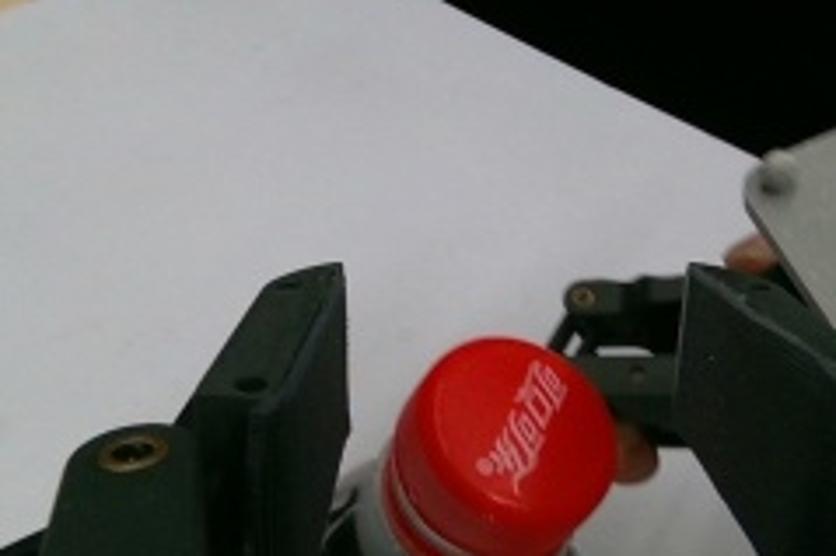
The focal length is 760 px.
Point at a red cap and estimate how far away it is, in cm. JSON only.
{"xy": [501, 445], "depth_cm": 11.7}
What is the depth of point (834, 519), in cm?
7.7
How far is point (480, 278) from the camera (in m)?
0.379
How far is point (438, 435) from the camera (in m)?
0.116
